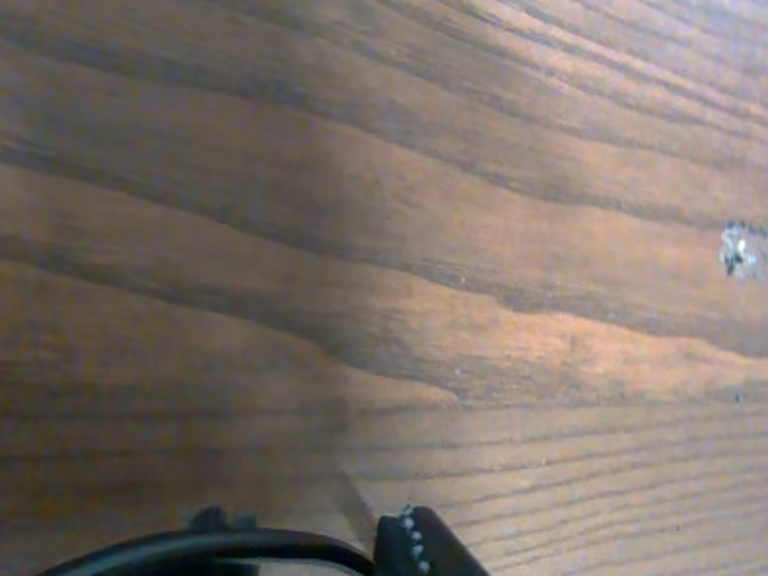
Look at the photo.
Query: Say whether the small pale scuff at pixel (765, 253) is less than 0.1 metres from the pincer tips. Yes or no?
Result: no
